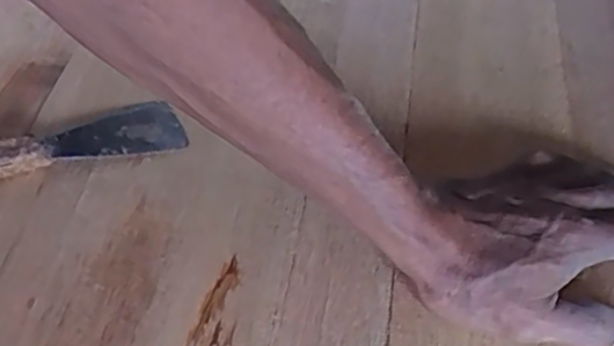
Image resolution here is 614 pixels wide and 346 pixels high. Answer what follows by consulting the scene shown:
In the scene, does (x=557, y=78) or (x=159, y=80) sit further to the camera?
(x=557, y=78)

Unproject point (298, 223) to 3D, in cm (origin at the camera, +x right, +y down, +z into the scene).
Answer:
(-0.5, 3.1, 40.5)

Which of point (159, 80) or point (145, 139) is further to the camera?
point (145, 139)

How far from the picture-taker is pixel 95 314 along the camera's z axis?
356 millimetres

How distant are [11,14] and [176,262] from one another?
10.94 inches

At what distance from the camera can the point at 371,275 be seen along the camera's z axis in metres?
0.388

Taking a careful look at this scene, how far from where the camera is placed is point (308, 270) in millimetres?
384

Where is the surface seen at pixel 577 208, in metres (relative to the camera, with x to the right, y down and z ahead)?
(0.148, 0.020, 0.381)

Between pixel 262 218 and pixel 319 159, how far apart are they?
0.097 m

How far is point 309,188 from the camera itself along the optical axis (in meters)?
0.342

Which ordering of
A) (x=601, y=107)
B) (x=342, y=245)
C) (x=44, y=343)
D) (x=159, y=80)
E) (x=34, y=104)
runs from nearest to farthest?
(x=159, y=80) → (x=44, y=343) → (x=342, y=245) → (x=34, y=104) → (x=601, y=107)

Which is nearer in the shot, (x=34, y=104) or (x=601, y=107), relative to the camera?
(x=34, y=104)

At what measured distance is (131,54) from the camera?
0.973ft

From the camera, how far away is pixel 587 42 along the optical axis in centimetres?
54.5

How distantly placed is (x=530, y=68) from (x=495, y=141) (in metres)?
0.088

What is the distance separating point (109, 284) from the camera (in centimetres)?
37.0

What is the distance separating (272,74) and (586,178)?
220 millimetres

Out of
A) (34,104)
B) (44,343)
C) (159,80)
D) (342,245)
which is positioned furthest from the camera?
(34,104)

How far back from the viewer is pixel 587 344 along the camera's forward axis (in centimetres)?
35.7

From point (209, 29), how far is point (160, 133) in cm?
17.7

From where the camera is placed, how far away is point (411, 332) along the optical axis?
0.367 meters

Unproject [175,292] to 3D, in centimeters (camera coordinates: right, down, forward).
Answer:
(-7.3, 6.6, 36.9)

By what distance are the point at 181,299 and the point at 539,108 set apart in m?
0.288
